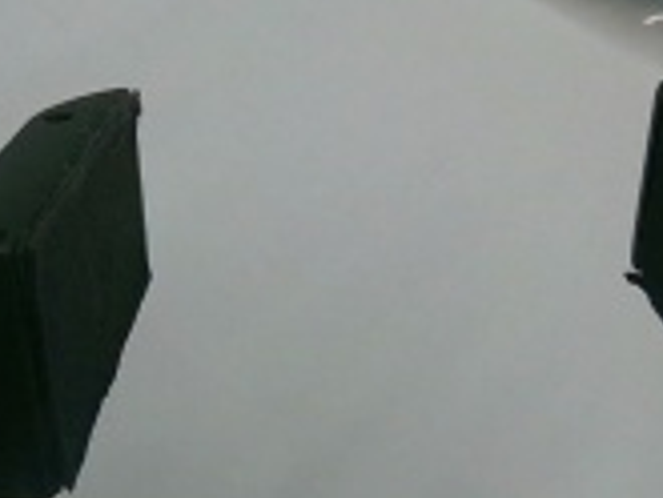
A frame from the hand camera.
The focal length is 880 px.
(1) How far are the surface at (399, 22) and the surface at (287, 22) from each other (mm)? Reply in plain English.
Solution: About 35 millimeters apart.
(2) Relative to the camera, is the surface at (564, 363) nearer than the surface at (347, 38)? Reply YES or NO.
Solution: YES
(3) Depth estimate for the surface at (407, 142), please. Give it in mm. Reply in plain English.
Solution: About 235 millimeters from the camera.
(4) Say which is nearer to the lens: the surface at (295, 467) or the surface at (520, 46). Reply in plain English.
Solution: The surface at (295, 467), by the look of it.
